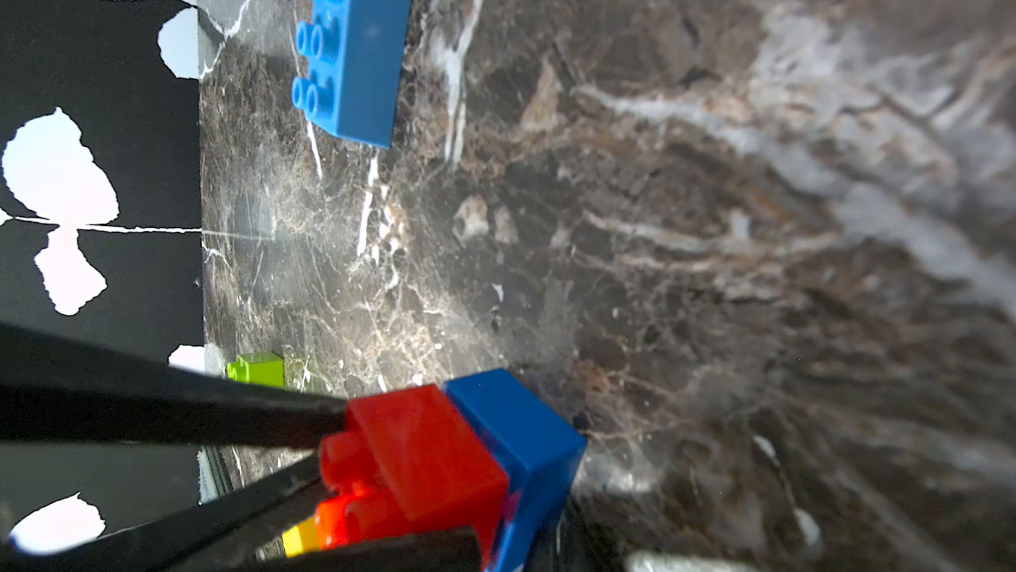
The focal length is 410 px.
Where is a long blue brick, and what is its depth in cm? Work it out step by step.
Position in the image: (354, 34)
Edge pixels: (296, 29), (405, 45)
Apparent size = √((405 - 296)² + (45 - 29)²) = 110 px
True size ≈ 3.5 cm
Distance = focal length · true size / apparent size = 410 · 3.5 / 110 = 13.0 cm
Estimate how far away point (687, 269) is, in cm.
7.5
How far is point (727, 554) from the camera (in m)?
0.073
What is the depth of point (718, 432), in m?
0.073
